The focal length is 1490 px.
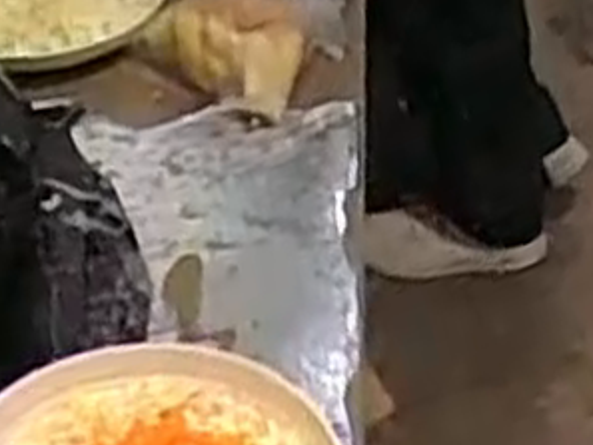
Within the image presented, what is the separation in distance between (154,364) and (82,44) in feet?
0.989

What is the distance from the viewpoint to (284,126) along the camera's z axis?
940 millimetres

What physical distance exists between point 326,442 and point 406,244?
1.197 m

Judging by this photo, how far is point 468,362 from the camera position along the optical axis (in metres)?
1.890

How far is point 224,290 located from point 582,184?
48.14 inches

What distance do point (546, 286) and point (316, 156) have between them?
1.073 m

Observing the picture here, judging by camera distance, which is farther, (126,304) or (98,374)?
(126,304)

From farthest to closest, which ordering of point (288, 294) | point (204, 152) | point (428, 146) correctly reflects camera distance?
point (428, 146) > point (204, 152) > point (288, 294)

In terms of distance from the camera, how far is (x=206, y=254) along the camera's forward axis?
0.848m

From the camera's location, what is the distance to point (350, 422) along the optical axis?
0.763m

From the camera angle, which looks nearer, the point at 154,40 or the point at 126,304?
the point at 126,304

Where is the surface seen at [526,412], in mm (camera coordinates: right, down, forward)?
(260, 215, 1709)

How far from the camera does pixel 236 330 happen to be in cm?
80.7

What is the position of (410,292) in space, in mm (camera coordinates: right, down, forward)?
(144, 88, 1905)

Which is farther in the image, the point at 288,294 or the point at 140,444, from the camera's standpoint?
the point at 288,294

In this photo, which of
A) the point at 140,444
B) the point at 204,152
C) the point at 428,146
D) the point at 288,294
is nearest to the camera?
the point at 140,444

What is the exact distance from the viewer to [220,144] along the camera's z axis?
923mm

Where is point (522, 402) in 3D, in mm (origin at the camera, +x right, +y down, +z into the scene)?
(258, 205, 1720)

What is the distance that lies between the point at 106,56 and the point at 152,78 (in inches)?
1.30

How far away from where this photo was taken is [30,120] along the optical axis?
933 millimetres

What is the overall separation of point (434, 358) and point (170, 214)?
1.047 metres

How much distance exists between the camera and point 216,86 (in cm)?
96.4

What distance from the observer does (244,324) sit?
80.8 cm
